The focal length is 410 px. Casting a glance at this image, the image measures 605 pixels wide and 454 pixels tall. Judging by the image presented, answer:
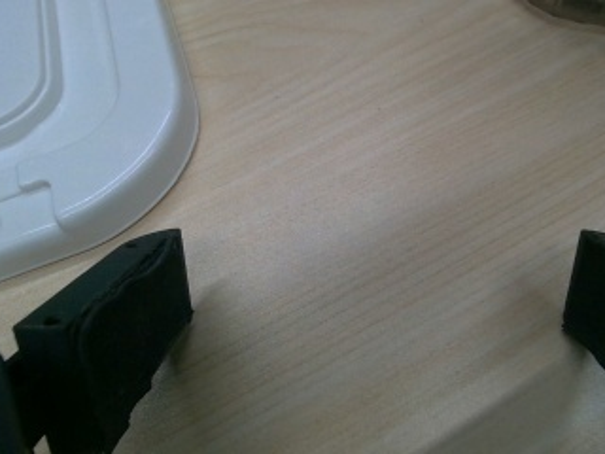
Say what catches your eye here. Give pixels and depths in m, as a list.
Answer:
- white lid (44,122): 0.125 m
- wooden table (394,171): 0.117 m

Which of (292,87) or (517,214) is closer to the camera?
(517,214)

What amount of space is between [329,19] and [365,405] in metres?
0.127

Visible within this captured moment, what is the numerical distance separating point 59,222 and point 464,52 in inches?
5.18

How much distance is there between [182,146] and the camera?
0.120 metres

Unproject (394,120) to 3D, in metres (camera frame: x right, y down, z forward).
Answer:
(0.028, -0.033, 0.125)

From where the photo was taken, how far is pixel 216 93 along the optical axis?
135mm

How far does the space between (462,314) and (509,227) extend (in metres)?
0.028

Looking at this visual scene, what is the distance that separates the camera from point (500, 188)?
0.365 ft

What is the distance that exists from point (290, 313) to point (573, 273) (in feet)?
0.210

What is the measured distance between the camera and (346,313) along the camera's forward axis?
100mm

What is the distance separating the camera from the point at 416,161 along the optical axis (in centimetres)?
11.7

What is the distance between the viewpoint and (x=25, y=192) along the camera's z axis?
11.0 centimetres

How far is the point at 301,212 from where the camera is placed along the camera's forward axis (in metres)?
0.114

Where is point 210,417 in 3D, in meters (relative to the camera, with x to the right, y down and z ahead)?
(-0.020, 0.042, 0.093)

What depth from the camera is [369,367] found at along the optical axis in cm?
9.4

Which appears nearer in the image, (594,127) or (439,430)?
(439,430)

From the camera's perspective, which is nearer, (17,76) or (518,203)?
(518,203)
